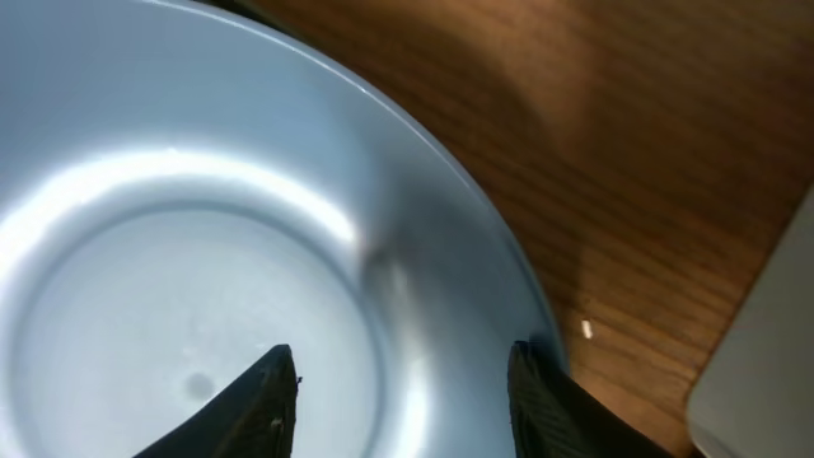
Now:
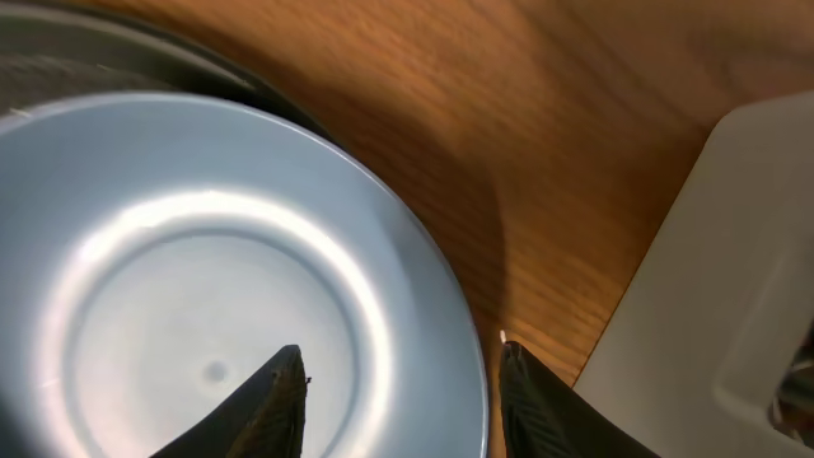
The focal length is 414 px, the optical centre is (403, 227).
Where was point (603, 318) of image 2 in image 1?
[732, 299]
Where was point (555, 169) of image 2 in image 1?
[657, 87]
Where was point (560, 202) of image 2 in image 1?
[665, 135]
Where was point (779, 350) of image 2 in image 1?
out of view
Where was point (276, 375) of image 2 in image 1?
on the gripper
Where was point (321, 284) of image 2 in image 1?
[328, 271]
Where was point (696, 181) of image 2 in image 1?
out of view
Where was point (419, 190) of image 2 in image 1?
[456, 132]
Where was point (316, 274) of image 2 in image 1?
[320, 258]
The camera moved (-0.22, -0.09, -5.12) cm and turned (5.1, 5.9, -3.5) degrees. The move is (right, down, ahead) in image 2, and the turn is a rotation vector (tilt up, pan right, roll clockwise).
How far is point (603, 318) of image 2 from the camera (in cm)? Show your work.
In image 1: (732, 299)
Lens distortion: small
With the camera's turn undone = (732, 299) rotated by (-5.1, -5.9, 3.5) degrees = (668, 349)
Shift in x = 668 - 603 = 65 px
Pixels from centre = 668 - 403 = 265 px
Depth = (focal length * move right - pixels from centre * move ahead) / shift = (414 * (-0.22) - 265 * (-5.12)) / 65 = (-91.08 - (-1356.8)) / 65 = 1265.72 / 65 = 19.5 cm
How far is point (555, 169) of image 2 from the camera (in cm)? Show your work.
In image 1: (657, 87)
Lens distortion: small
With the camera's turn undone = (657, 87) rotated by (-5.1, -5.9, 3.5) degrees = (603, 147)
Shift in x = 603 - 555 = 48 px
Pixels from centre = 603 - 403 = 200 px
Depth = (focal length * move right - pixels from centre * move ahead) / shift = (414 * (-0.22) - 200 * (-5.12)) / 48 = (-91.08 - (-1024)) / 48 = 932.92 / 48 = 19.4 cm
